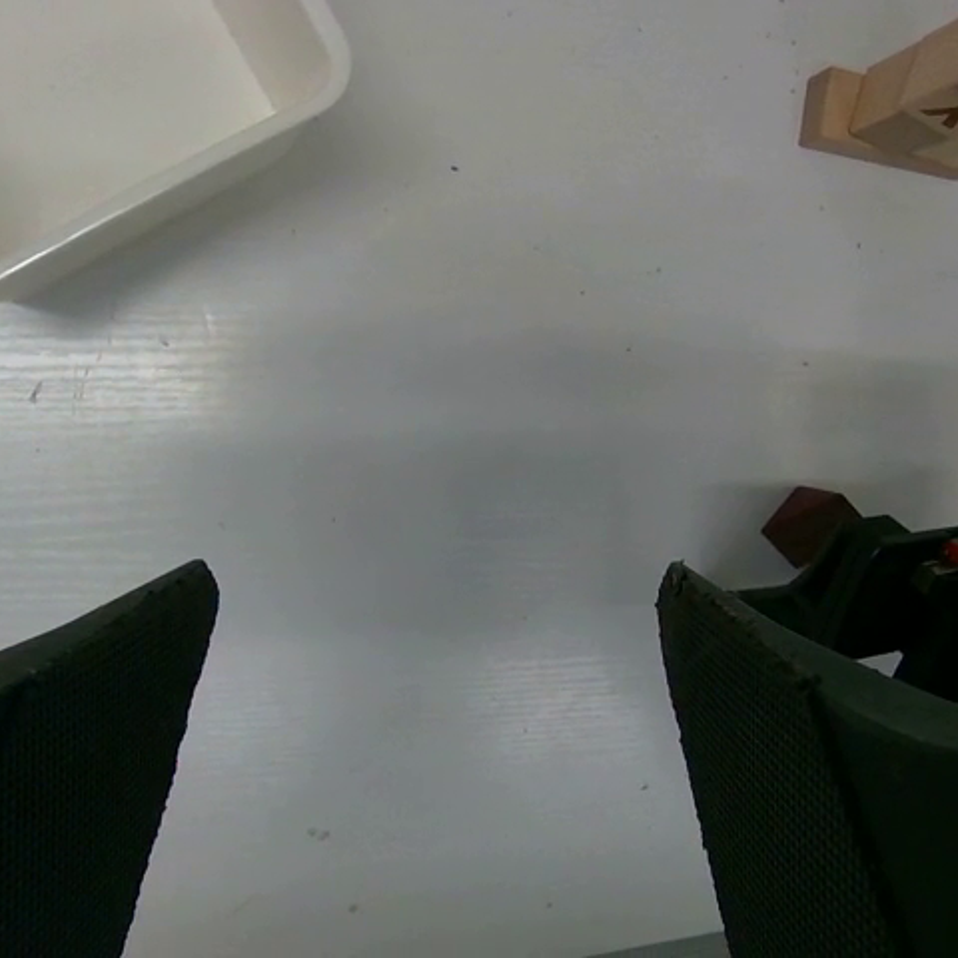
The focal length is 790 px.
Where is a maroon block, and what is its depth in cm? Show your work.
Position in the image: (807, 519)
Opposite edges: (778, 548), (838, 493)
Apparent size = √((838 − 778)² + (548 − 493)²) = 81 px
True size ≈ 3.7 cm
Distance from the camera = focal length × true size ÷ apparent size = 790 × 3.7 ÷ 81 = 36.1 cm
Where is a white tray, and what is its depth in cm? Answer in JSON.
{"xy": [8, 140], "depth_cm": 27.1}
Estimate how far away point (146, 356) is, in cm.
29.4
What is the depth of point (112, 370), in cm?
29.1
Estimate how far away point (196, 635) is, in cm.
14.1
